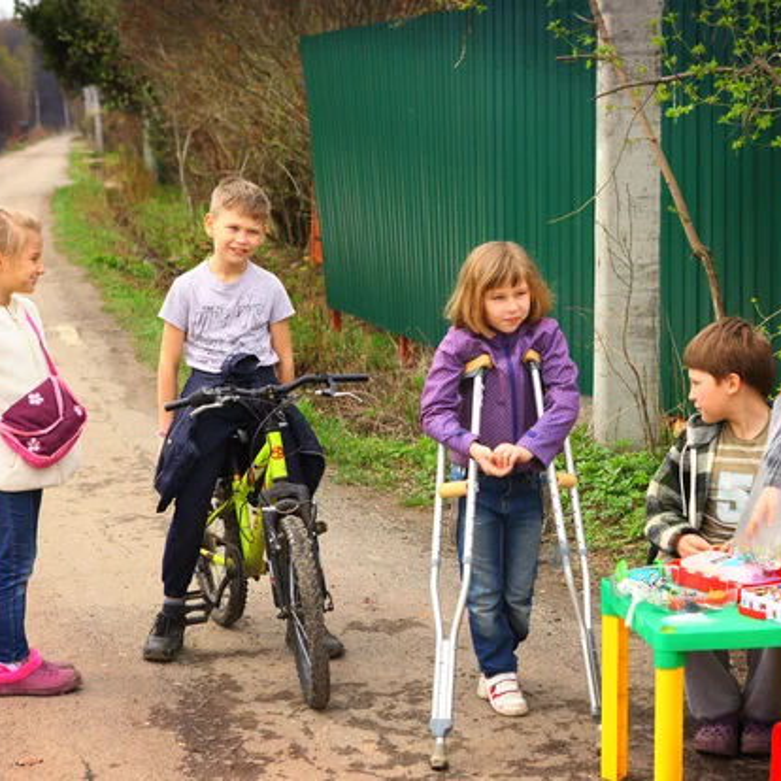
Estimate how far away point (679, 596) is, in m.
4.348
